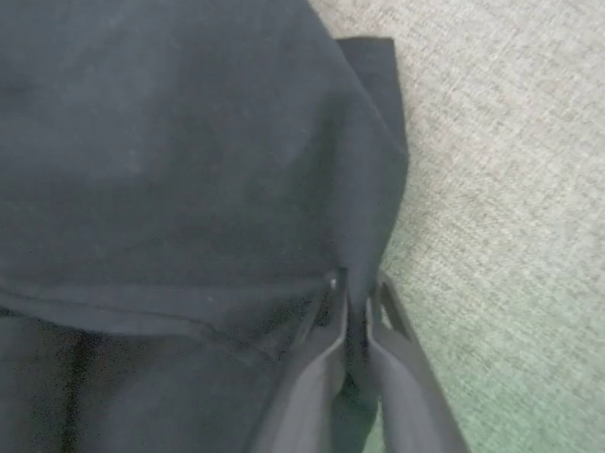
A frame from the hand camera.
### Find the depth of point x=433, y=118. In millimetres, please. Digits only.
110

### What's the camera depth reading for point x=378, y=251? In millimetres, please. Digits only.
96

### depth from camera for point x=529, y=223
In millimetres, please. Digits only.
100

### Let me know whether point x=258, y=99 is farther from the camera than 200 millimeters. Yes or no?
No

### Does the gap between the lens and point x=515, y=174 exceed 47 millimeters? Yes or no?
Yes

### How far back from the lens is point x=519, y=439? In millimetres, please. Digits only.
91

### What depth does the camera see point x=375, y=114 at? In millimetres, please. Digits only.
101

